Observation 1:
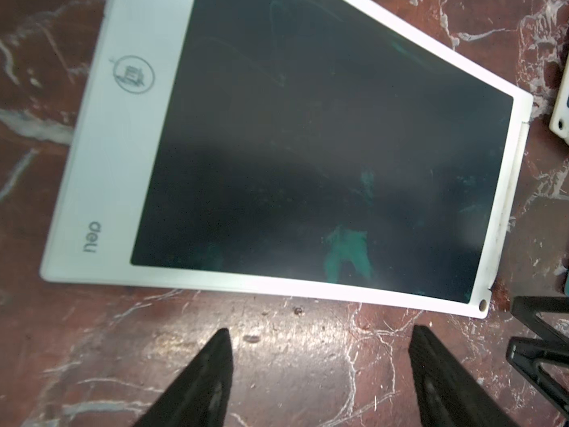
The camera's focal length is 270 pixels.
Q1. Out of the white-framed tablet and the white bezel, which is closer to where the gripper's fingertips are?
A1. white-framed tablet

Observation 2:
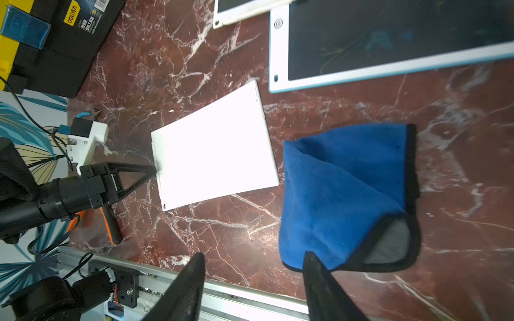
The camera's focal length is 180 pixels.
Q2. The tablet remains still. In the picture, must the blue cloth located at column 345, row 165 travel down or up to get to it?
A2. up

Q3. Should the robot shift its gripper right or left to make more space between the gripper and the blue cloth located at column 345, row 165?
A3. left

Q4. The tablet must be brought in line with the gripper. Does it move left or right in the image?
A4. left

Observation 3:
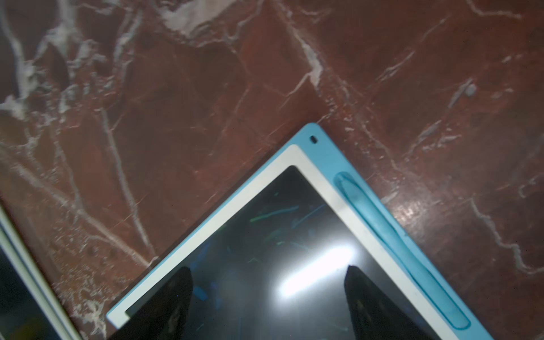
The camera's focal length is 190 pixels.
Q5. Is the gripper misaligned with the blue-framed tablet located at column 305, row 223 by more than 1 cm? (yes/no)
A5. yes

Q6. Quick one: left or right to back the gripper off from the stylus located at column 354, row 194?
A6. left

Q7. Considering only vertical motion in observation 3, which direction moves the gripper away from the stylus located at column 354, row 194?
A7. down

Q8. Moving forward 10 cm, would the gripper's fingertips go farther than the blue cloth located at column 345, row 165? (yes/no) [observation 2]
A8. no

